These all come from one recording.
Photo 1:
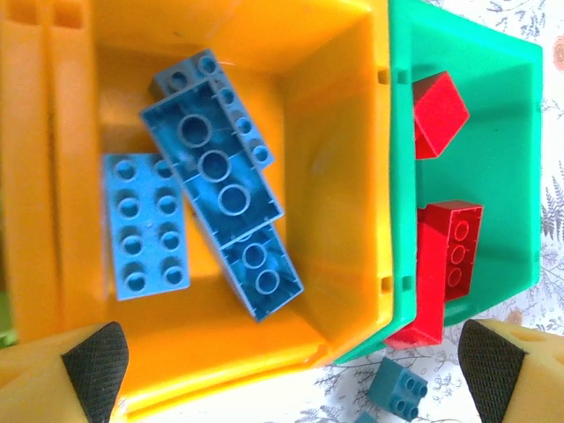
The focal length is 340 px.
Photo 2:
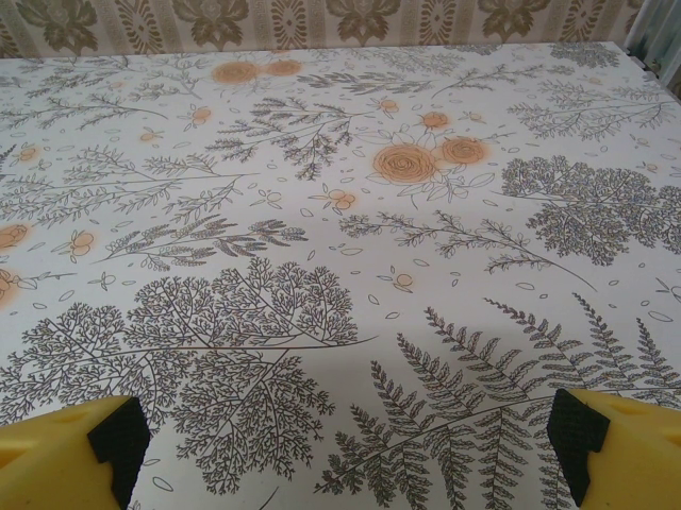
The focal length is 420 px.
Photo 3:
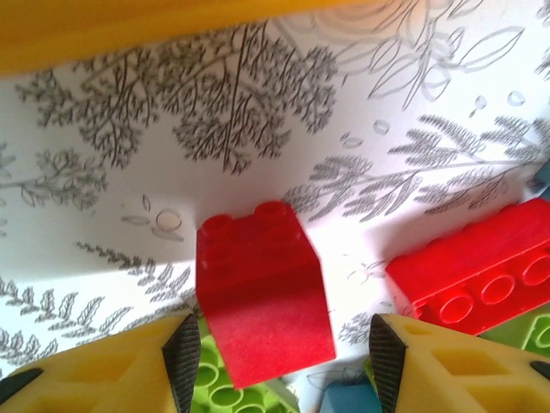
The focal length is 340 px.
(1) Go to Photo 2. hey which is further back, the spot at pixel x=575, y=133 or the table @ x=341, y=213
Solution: spot at pixel x=575, y=133
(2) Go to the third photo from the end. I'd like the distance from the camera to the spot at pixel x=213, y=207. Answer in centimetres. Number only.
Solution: 14.6
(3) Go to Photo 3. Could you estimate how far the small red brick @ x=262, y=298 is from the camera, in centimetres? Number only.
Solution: 8.1
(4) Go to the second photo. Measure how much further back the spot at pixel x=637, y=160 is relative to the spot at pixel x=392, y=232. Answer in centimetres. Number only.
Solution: 3.7
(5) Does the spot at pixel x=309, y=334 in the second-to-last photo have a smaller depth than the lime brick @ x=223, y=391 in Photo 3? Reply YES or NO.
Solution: NO
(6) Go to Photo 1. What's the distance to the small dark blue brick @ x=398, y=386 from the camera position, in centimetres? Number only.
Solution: 23.9
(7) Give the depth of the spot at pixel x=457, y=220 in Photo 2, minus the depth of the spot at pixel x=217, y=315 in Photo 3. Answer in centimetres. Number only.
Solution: 15.1
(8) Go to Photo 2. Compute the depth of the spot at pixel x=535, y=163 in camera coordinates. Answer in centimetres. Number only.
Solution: 26.5
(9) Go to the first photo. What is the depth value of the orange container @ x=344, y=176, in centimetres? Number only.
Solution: 16.1
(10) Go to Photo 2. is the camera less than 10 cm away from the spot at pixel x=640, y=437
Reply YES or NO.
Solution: YES
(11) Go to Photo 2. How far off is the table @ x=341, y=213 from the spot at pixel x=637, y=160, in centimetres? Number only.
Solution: 19.7
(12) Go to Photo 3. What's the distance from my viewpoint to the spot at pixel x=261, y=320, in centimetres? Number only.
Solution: 8.4
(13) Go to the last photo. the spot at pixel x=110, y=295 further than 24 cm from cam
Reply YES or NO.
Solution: NO
